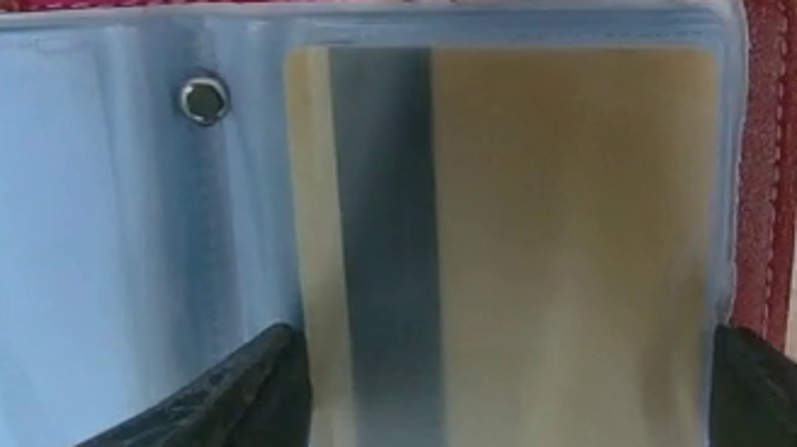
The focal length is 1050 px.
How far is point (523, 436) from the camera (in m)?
0.15
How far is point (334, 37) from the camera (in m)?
0.14
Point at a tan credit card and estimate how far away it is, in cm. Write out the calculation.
Pixel: (506, 168)
Opposite edges: (307, 324), (705, 324)
Apparent size = 705 − 307 = 398 px
Real size ≈ 5.6 cm
Depth = focal length × real size ÷ apparent size = 1050 × 5.6 ÷ 398 = 14.8 cm
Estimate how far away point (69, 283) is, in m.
0.14
